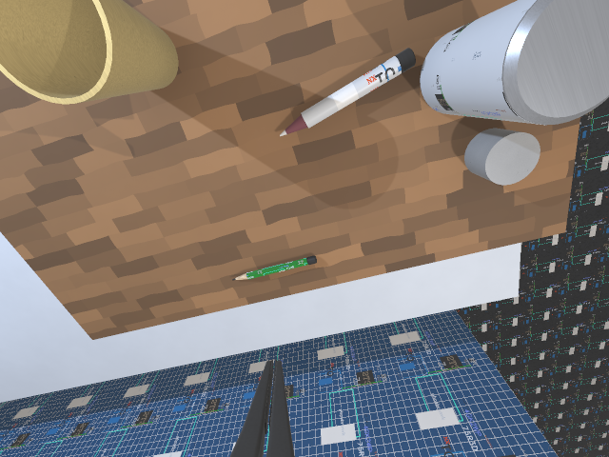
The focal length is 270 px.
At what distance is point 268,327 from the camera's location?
374 mm

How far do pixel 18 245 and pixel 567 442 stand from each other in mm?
3006

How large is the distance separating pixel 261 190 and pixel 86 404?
81.5 cm

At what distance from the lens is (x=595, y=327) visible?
142.3 centimetres

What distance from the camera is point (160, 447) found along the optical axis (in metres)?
0.54

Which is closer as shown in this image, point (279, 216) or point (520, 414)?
point (279, 216)

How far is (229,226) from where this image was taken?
0.31m

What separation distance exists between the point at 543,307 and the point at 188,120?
178.3 centimetres

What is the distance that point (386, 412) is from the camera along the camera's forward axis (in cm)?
48.1

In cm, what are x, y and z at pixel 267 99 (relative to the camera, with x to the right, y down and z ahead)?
(-3.4, -11.9, 25.2)

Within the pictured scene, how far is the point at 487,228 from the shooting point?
0.31 m

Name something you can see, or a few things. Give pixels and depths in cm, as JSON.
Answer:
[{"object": "pencil", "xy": [278, 268], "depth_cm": 32.2}, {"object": "can", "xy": [522, 63], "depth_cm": 13.4}, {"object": "cylinder", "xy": [502, 155], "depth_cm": 23.8}, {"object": "marker", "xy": [353, 90], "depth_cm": 23.5}, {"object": "cup", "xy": [75, 49], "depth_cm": 19.4}]

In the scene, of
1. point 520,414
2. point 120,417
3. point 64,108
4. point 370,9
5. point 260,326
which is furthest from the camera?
point 120,417

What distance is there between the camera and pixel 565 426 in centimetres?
179.0

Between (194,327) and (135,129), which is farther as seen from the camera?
(194,327)

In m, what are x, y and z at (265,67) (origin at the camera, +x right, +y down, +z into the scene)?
(-0.034, -0.142, 0.241)

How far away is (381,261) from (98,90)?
0.29 meters

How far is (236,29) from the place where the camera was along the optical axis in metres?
0.23
